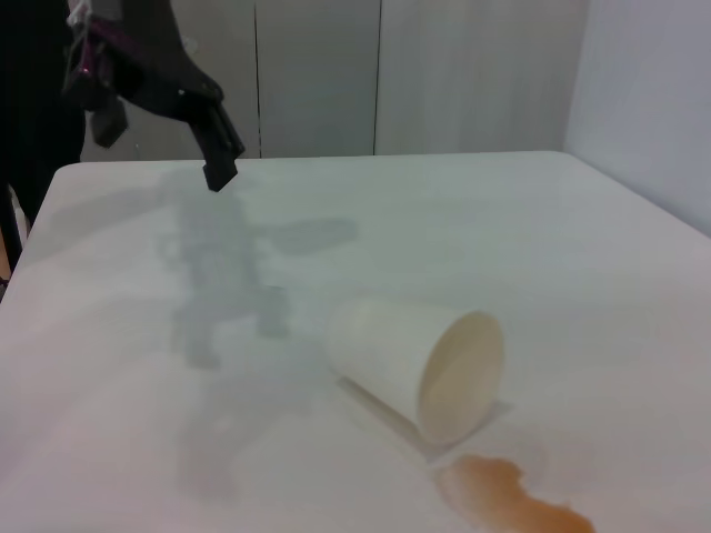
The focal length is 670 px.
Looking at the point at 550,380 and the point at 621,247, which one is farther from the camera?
the point at 621,247

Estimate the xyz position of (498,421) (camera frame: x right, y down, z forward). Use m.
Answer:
(0.077, 0.087, 0.383)

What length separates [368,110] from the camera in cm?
166.6

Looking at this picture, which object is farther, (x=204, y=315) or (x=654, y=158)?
(x=654, y=158)

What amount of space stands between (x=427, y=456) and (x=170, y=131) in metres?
1.477

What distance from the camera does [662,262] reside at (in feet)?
1.933

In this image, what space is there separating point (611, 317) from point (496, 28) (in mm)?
779

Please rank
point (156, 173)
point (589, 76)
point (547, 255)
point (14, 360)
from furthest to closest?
point (589, 76)
point (156, 173)
point (547, 255)
point (14, 360)

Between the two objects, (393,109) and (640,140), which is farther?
(393,109)

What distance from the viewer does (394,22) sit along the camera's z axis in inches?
59.19

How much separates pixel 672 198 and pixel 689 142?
5.8 cm

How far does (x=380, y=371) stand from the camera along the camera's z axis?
0.356 metres

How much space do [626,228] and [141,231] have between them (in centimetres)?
44.8

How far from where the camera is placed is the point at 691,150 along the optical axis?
667mm

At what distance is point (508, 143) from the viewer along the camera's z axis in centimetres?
115.5

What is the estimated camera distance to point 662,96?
2.300 feet

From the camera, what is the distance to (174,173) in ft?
2.279

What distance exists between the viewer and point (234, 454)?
1.135ft

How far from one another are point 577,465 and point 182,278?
0.999ft

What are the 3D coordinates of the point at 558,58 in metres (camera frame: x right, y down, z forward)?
(0.289, -0.311, 1.005)

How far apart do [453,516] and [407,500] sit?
0.91 inches

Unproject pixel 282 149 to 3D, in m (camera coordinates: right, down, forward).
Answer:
(-0.205, -0.305, 1.721)

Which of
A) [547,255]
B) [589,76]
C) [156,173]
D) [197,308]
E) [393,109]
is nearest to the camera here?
[197,308]
